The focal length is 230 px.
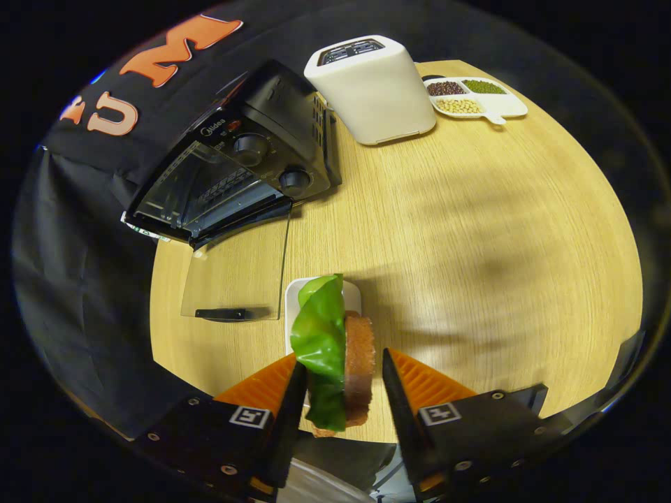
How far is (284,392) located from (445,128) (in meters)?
0.381

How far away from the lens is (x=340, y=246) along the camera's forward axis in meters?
0.278

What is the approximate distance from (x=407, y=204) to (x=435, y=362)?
0.204 m

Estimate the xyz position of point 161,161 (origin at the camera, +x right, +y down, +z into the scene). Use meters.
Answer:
(-0.203, -0.123, 0.188)

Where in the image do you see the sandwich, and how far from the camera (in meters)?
[338, 355], 0.111 meters

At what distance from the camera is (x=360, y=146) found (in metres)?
0.317

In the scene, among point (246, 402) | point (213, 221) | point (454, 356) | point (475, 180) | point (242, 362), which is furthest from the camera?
point (213, 221)

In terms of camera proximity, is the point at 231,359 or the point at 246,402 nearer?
the point at 246,402

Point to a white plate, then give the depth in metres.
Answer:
[291, 302], 0.226 metres

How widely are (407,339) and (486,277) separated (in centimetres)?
11.0

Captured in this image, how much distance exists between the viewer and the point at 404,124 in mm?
246

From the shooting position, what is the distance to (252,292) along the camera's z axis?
0.318 meters

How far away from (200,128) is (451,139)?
307 mm

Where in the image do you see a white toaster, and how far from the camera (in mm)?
(372,91), 194 mm

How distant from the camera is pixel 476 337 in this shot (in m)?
0.181

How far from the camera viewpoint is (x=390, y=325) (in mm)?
224

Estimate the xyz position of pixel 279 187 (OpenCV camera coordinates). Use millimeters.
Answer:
(-68, -90, 264)

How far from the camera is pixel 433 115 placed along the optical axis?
0.236 meters

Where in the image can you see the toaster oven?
(236,168)

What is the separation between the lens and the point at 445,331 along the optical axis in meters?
0.197

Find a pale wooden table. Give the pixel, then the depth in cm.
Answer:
[481,231], 21.0 cm

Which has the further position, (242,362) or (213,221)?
(213,221)
